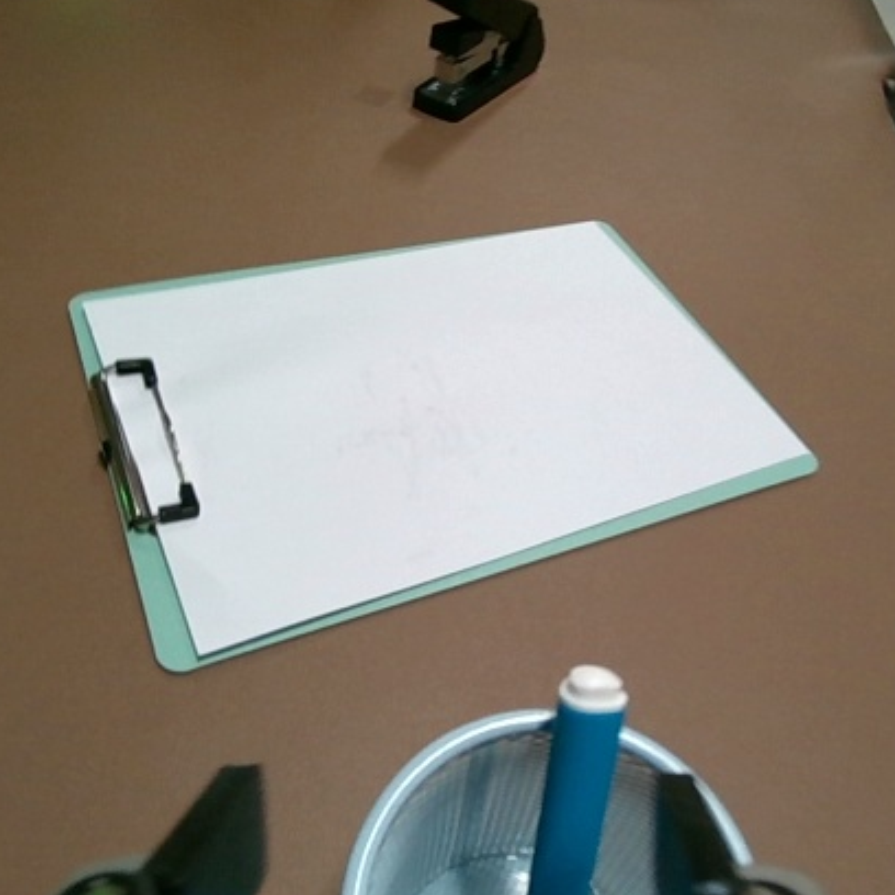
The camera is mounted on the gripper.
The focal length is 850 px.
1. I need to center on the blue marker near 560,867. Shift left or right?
right
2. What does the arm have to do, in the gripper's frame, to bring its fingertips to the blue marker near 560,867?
20 mm to the right / 27 mm down / 24 mm forward
